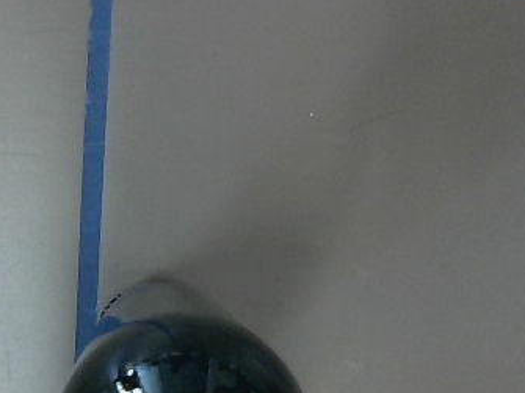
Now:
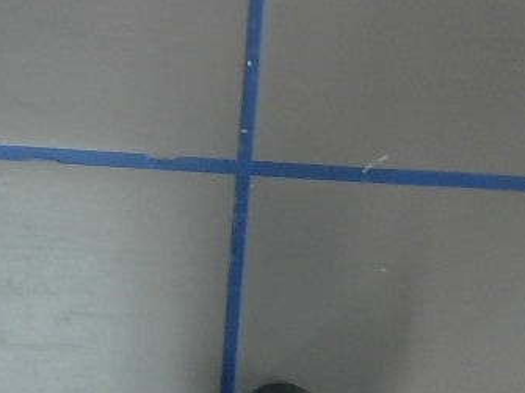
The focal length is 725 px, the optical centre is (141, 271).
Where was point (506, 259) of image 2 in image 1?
[490, 98]
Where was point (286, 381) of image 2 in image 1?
[172, 279]
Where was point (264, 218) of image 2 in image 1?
[134, 38]
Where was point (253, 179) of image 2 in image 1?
out of view
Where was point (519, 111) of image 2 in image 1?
out of view
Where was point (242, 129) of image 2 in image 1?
out of view
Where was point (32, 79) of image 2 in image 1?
out of view
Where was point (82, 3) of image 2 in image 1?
out of view
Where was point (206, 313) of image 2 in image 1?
[54, 182]
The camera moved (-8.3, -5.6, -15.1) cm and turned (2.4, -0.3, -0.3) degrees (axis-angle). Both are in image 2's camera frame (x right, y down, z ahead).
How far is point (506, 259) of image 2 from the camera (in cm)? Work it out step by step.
Same point in image 1: (490, 98)
Lens distortion: small
With the camera's turn undone = (490, 98) rotated by (-2.4, 0.3, 0.3) degrees = (492, 131)
Shift in y = 131 - 259 = -128 px
Pixels from centre = 131 - 271 = -140 px
Depth = (focal length × move down - pixels from centre × move ahead) / shift = (725 × (-5.6) - (-140) × (-15.1)) / (-128) = (-4060 - 2114) / (-128) = -6174 / (-128) = 48.2 cm
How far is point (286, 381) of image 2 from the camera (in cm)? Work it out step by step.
Same point in image 1: (172, 279)
Lens distortion: small
With the camera's turn undone = (172, 279) rotated by (-2.4, 0.3, 0.3) degrees = (176, 310)
Shift in x = 176 - 286 = -110 px
Pixels from centre = 176 - 141 = 35 px
Depth = (focal length × move right - pixels from centre × move ahead) / shift = (725 × (-8.3) - 35 × (-15.1)) / (-110) = (-6017.5 - (-528.5)) / (-110) = -5489 / (-110) = 49.9 cm
